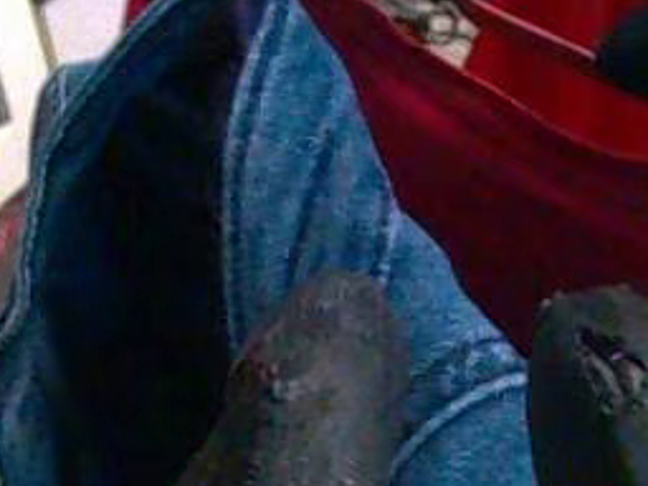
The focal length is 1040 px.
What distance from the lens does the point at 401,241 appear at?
0.567 ft

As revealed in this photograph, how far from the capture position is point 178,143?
0.18 meters

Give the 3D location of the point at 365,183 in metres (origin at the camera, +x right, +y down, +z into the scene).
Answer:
(0.007, -0.010, 0.174)

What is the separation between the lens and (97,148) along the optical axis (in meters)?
0.18

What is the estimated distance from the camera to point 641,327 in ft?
0.26

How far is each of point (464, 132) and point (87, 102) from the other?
0.421 feet

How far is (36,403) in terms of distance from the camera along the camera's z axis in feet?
0.58

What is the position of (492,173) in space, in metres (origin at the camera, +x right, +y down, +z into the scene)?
(0.046, -0.019, 0.278)

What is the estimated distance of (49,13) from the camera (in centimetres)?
95.9

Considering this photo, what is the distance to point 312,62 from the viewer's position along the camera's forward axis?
0.567ft

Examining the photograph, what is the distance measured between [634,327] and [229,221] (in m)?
0.10

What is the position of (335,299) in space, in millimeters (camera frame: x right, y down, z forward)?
(1, 5, 89)

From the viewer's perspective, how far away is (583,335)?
0.08m

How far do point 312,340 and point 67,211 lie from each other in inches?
4.25

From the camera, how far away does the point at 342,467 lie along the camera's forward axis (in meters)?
0.07
